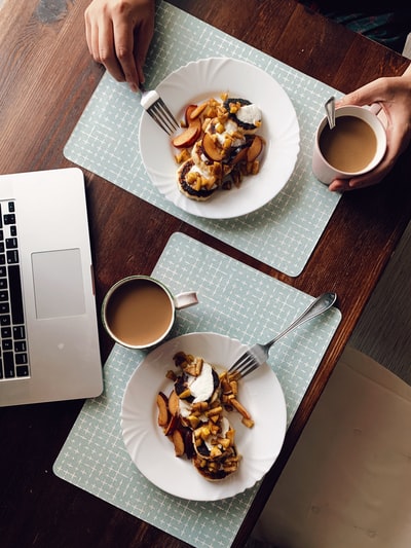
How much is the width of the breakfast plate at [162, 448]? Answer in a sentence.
I'd put it at 0.8 ft.
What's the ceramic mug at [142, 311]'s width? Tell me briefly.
Somewhere near 0.3 ft.
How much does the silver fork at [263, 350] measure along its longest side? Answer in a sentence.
It's about 0.6 ft long.
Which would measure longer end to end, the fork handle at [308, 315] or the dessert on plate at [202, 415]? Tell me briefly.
Looks like the dessert on plate.
